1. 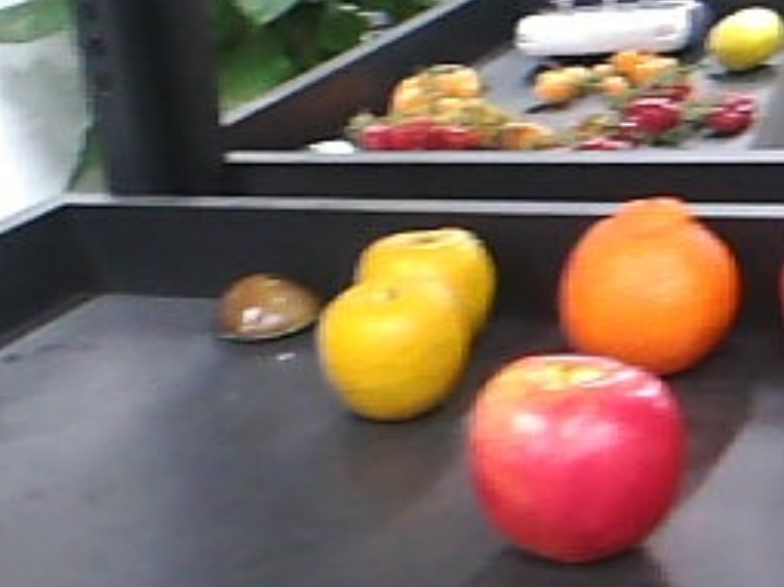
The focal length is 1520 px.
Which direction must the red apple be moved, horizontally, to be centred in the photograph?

left

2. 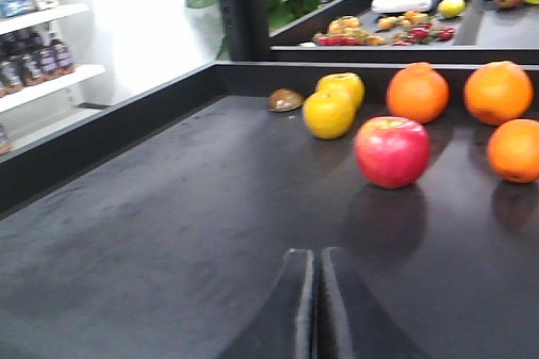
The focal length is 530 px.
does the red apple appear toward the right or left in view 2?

right

